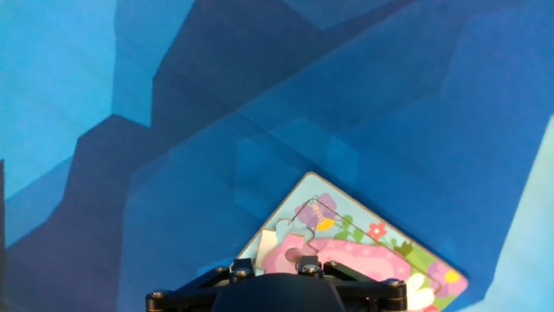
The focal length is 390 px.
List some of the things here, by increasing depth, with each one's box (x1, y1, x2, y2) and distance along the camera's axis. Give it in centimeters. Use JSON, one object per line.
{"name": "colorful jigsaw puzzle board", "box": [239, 172, 467, 312], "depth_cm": 27.0}
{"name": "pink puzzle piece", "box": [262, 235, 411, 281], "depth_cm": 28.1}

